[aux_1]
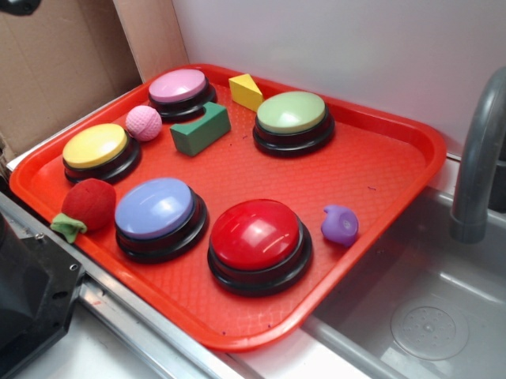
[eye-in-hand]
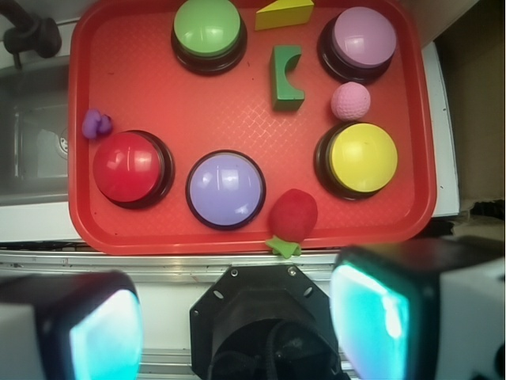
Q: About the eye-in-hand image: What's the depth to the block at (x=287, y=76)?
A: 29.8 cm
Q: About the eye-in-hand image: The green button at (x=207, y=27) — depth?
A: 26.8 cm
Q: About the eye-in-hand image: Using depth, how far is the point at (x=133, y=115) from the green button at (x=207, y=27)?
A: 12.6 cm
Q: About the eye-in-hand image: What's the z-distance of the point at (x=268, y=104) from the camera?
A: 29.8 cm
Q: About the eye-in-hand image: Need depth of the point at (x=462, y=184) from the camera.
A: 30.0 cm
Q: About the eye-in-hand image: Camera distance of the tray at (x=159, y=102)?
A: 29.7 cm
